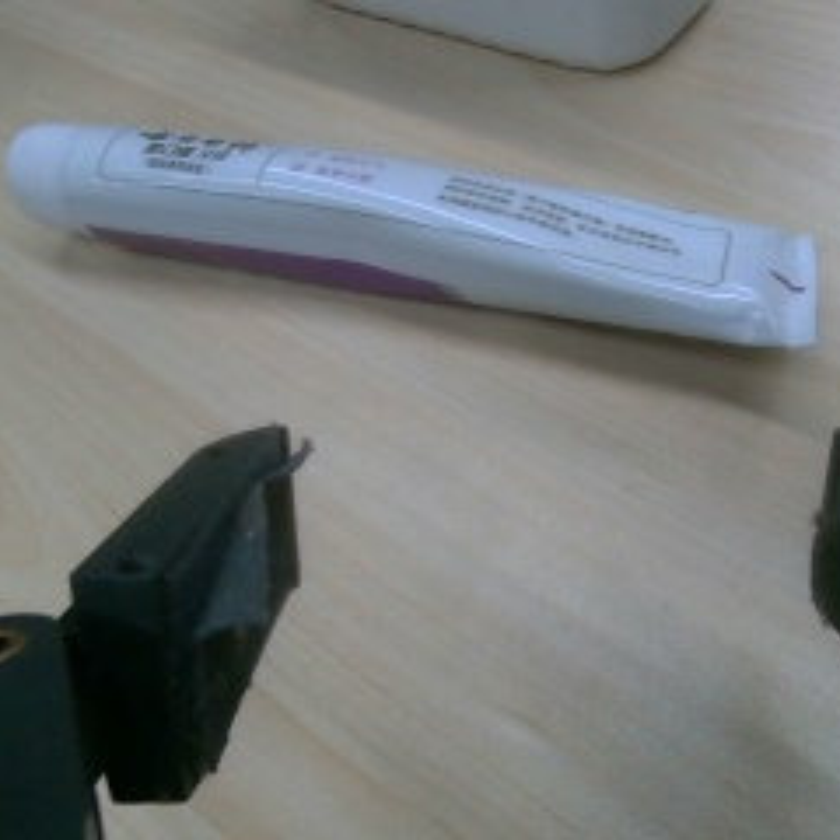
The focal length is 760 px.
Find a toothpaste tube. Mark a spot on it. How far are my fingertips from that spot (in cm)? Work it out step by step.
Where the fingertips would meet: at (545, 464), depth ~ 11.2 cm
Toothpaste tube: at (428, 218), depth ~ 16.4 cm
Ahead = object depth - fingertip depth = 16.4 - 11.2 = 5.2 cm
Right of the fingertips ~ -2.1 cm
Down from the fingertips ~ -5.0 cm
Distance = sqrt(ahead**2 + right**2 + down**2) = sqrt(5.2**2 + (-2.1)**2 + (-5.0)**2) = 7.5 cm
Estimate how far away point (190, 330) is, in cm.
19.0
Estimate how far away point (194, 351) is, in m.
0.186
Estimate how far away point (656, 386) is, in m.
0.164
